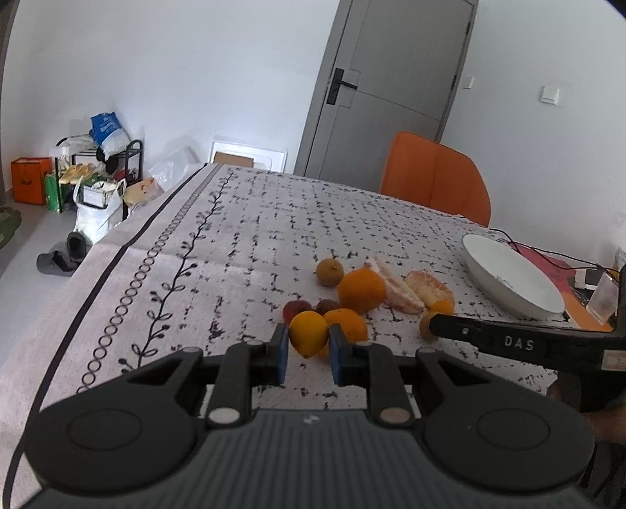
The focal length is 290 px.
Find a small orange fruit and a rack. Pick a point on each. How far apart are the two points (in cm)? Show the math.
Small orange fruit: pixel (362, 290), depth ≈ 24.1 cm
Rack: pixel (135, 147), depth ≈ 151.4 cm
Offset across the image ≈ 138.4 cm
Depth offset = 151.4 - 24.1 = 127.3 cm
Straight-line distance = sqrt(offset across the image^2 + depth offset^2) = sqrt(138.4^2 + 127.3^2) = 188.0 cm
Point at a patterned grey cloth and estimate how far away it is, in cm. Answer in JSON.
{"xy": [203, 269], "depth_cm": 25.2}
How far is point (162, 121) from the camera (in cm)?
148.6
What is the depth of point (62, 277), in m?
1.06
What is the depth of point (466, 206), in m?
0.90
